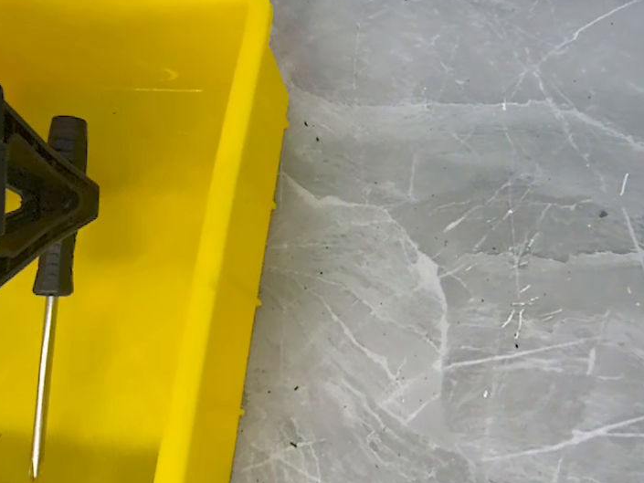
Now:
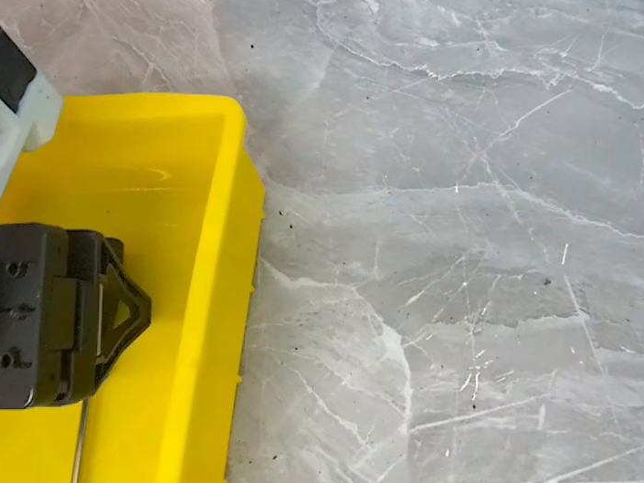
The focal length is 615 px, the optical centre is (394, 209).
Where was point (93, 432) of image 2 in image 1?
[95, 348]
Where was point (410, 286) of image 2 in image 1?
[449, 211]
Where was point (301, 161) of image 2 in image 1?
[330, 66]
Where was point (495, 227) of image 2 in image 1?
[546, 151]
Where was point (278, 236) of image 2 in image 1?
[302, 150]
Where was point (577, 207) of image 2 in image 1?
[640, 133]
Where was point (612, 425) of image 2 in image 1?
out of view
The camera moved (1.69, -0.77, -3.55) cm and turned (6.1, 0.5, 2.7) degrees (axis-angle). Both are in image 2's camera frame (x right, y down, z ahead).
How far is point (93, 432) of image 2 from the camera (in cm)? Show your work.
Match in image 1: (95, 348)
Lens distortion: small, but non-square pixels can throw off triangulation
Depth by eye: about 32.1 cm
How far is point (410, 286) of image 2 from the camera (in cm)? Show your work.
Match in image 1: (449, 211)
Lens distortion: small
Without the rotation = (449, 211) rotated by (-6.1, -0.5, -2.7) degrees = (445, 274)
Disparity in x = 445 - 410 = 35 px
Pixels from centre = 445 - 394 = 51 px
Depth = (focal length * move right - pixels from centre * move ahead) / disparity = (615 * 1.69 - 51 * (-3.55)) / 35 = (1039.35 - (-181.05)) / 35 = 1220.4 / 35 = 34.9 cm
